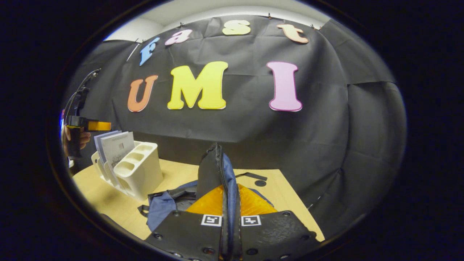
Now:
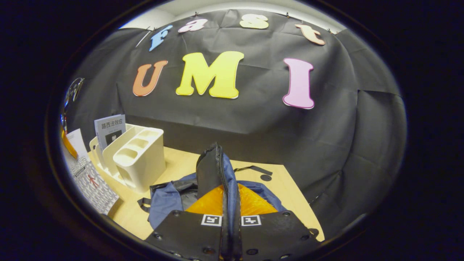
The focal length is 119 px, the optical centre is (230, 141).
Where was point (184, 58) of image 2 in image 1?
[172, 72]
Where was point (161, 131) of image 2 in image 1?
[156, 145]
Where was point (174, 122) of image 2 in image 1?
[168, 136]
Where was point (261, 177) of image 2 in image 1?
[256, 182]
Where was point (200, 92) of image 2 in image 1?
[189, 106]
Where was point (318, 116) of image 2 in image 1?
[309, 117]
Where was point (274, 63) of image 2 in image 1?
[258, 69]
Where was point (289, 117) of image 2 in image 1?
[278, 122]
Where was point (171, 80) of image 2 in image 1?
[162, 95]
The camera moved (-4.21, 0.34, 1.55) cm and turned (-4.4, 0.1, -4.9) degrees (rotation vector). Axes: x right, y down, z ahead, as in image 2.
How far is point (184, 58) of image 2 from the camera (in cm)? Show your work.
Same point in image 1: (172, 72)
Lens distortion: too large to triangulate
Depth: about 48.4 cm
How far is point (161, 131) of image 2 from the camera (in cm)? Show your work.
Same point in image 1: (156, 145)
Lens distortion: too large to triangulate
Depth: about 41.5 cm
